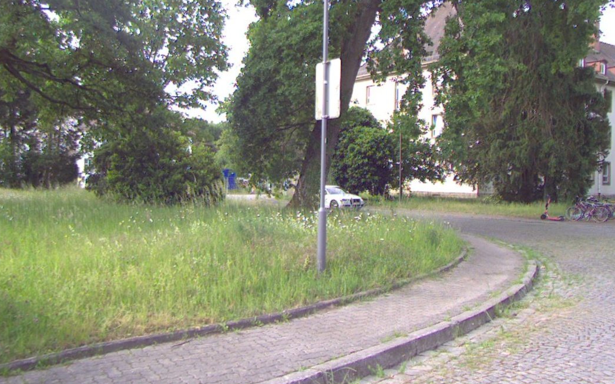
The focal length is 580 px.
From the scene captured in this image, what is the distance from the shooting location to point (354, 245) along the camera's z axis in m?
9.06

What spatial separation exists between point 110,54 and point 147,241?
1628 centimetres

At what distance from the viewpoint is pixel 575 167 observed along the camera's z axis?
34178 mm

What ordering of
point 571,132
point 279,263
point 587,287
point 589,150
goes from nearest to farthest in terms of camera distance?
1. point 279,263
2. point 587,287
3. point 571,132
4. point 589,150

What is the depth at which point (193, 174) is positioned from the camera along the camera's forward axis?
27069 millimetres

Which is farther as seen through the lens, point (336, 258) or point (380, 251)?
point (380, 251)

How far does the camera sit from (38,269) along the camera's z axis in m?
6.52

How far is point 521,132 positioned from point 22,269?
3248cm

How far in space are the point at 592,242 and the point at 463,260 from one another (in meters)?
6.34

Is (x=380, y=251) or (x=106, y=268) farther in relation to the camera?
(x=380, y=251)

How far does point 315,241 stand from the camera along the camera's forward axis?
7.78 meters

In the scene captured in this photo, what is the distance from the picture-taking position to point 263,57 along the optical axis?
60.8ft

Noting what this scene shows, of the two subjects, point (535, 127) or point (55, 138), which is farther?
point (55, 138)

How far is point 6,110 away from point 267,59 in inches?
1311

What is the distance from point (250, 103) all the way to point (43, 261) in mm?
15874

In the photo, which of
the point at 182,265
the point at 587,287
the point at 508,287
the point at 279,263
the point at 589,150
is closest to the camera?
the point at 182,265

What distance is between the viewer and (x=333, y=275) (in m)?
7.62

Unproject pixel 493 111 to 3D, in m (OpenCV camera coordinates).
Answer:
(10.95, -4.66, 35.64)

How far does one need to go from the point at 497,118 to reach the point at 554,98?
10.3ft

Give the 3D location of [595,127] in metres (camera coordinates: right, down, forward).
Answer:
(16.23, -3.59, 34.62)

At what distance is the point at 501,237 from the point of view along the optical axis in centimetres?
1604

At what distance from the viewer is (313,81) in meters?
7.89

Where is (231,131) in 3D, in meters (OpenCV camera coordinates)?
(-2.95, -2.23, 22.14)
